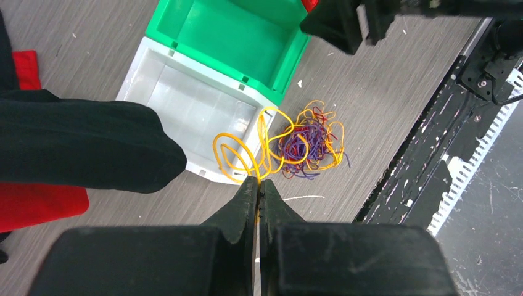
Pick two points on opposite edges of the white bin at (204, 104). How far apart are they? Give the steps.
True size ≈ 18.2 cm
Edge pixels: (123, 82), (259, 148)
Size in the image = √((259 - 123)² + (148 - 82)²) = 151 px
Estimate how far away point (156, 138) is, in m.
0.20
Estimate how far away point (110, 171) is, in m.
0.16
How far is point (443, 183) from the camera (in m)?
0.44
